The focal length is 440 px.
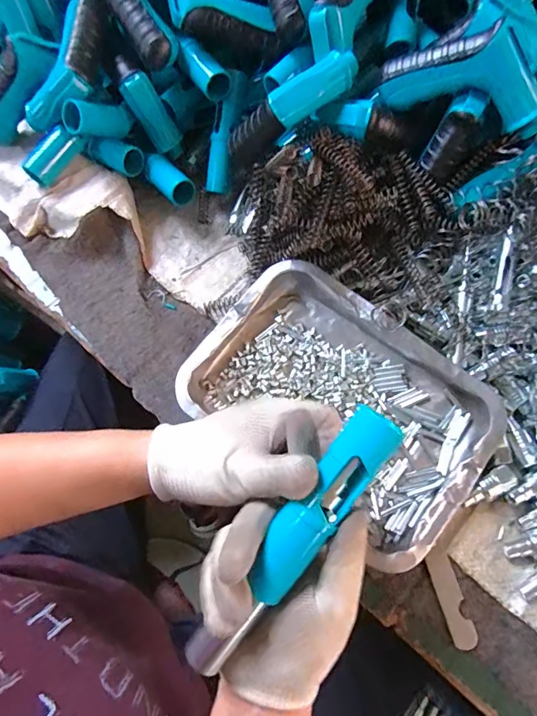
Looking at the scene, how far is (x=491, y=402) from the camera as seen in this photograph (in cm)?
38.3

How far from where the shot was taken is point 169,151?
47.5 cm

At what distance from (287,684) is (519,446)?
277 millimetres

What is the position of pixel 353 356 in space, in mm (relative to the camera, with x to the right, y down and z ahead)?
(82, -2, 425)

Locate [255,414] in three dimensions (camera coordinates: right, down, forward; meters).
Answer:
(-0.009, 0.036, 0.287)

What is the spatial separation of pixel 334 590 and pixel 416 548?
14.2cm

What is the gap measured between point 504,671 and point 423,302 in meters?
0.309

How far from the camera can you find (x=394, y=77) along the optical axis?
15.12 inches

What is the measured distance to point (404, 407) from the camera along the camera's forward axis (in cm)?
41.1

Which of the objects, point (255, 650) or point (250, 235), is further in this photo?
point (250, 235)

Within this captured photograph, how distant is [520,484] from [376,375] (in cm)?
15.3

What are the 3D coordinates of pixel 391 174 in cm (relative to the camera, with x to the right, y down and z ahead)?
(11.4, -17.0, 40.8)

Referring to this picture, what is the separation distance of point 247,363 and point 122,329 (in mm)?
135

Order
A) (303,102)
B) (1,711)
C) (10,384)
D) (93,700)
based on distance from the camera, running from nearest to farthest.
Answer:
(1,711) → (93,700) → (303,102) → (10,384)

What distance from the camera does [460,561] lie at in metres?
0.368

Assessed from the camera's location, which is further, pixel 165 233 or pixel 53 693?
pixel 165 233

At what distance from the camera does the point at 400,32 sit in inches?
16.50

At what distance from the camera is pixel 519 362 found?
405 millimetres

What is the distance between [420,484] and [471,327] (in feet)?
0.502

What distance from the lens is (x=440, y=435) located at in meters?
0.403

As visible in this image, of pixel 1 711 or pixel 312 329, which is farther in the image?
pixel 312 329

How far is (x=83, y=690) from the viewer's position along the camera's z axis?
0.839 feet

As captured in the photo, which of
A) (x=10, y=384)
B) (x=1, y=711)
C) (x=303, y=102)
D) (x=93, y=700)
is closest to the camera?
(x=1, y=711)
